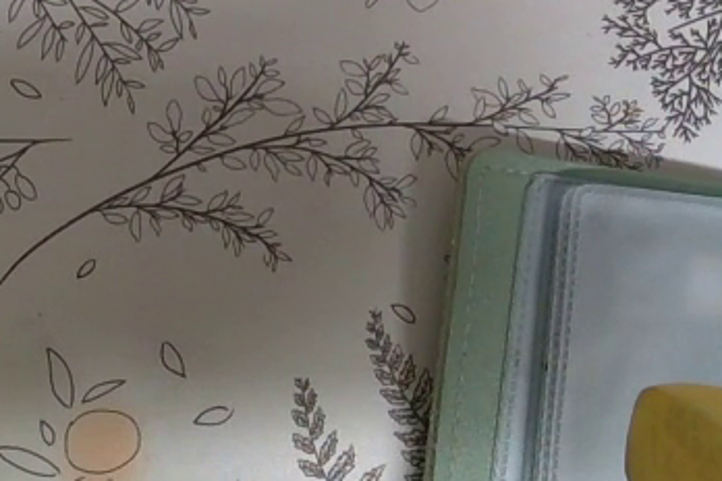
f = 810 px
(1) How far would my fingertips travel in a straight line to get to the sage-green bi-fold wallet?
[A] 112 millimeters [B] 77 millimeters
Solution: B
